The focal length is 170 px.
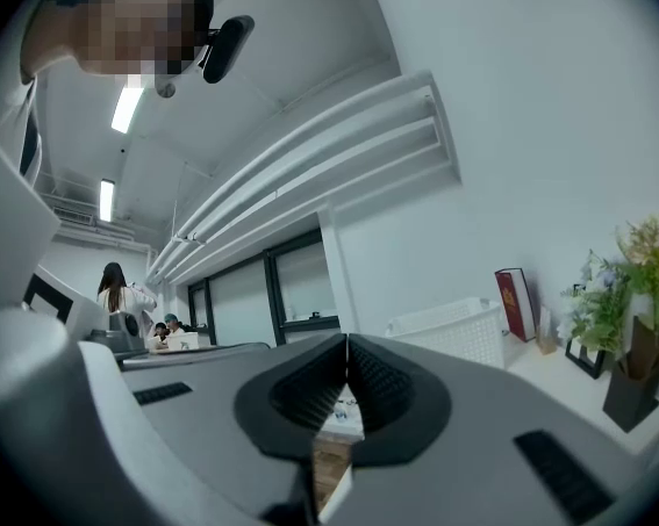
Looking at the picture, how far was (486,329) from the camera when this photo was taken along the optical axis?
1.187ft

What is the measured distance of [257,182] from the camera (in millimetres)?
1208

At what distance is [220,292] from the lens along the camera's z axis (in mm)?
2311

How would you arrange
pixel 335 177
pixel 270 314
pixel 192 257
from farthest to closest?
pixel 192 257 → pixel 270 314 → pixel 335 177

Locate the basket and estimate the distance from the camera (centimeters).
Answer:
[456, 329], 39.9 centimeters

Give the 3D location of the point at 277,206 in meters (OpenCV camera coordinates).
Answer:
(-0.472, -0.500, 1.490)

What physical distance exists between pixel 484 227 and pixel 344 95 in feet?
5.321

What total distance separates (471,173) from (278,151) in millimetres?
1099

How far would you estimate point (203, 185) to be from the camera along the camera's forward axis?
7.488 feet

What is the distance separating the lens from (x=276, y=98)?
1425 mm

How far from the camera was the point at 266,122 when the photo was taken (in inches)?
67.18

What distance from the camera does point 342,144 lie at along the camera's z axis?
95.0cm

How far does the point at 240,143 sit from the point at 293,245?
5.368 feet

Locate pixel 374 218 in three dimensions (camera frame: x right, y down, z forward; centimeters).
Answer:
(30.7, -30.0, 113.8)

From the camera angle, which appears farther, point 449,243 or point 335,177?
point 335,177

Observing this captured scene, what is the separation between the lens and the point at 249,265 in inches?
80.44

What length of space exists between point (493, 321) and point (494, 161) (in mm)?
583

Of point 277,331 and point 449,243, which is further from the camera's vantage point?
point 277,331
